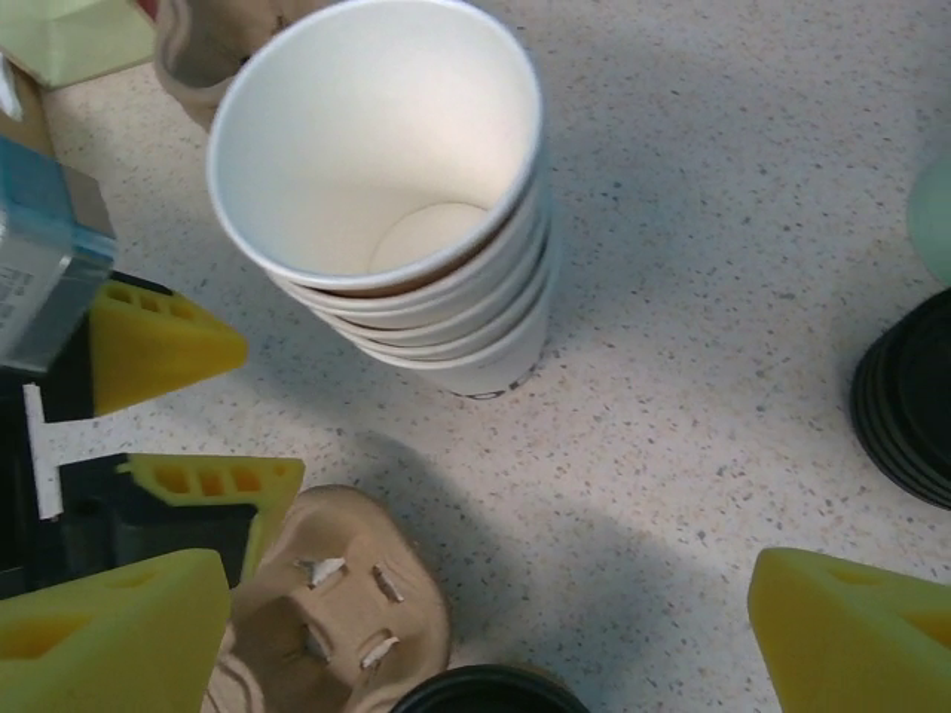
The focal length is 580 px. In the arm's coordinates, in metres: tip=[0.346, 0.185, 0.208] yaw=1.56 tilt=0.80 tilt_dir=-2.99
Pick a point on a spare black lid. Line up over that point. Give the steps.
Spare black lid: at (910, 398)
Where the gripper would land: (550, 566)
Error right in the picture ≈ 0.146 m
Error up in the picture ≈ 0.063 m
Picture right, in the arm's axes = (cos(yaw), sin(yaw)) = (cos(1.56), sin(1.56)) = (0.011, 1.000)
Picture up, in the arm's axes = (-sin(yaw), cos(yaw)) = (-1.000, 0.011)
Move = error right × picture right + error up × picture up = 0.146 × (0.011, 1.000) + 0.063 × (-1.000, 0.011) = (-0.061, 0.147) m
New position = tip + move = (0.346, 0.185) + (-0.061, 0.147) = (0.285, 0.332) m
Distance to move = √((-0.061)² + 0.147²) = 0.159 m
Lined up to begin with (within 0.02 m)? 0.159 ≥ 0.02, so no
